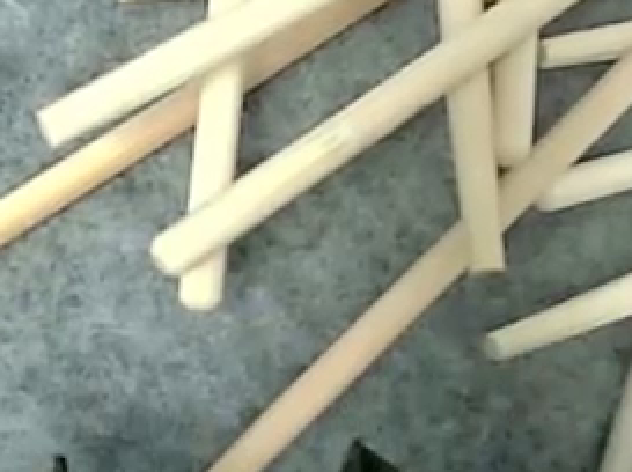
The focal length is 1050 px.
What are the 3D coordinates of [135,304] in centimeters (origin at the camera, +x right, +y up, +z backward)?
(-2.1, -0.8, -12.0)

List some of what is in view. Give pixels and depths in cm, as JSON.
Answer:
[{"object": "chopsticks", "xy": [459, 12], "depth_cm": 11.9}]

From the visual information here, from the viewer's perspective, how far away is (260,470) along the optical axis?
0.395 feet

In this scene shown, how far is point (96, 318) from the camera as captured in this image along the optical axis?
119 mm

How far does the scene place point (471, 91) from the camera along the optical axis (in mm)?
118

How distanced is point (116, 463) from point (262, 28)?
0.05 meters

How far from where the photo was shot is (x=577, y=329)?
13.0 cm

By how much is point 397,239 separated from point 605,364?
0.03 m

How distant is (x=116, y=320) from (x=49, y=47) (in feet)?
0.11

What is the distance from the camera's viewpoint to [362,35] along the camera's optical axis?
12.9 cm

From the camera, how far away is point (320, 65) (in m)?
0.13

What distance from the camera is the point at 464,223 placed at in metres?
0.12

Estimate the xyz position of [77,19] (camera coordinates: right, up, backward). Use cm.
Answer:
(-2.8, 2.5, -12.2)

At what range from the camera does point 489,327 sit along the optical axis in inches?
5.13

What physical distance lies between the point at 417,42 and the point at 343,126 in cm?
2.5
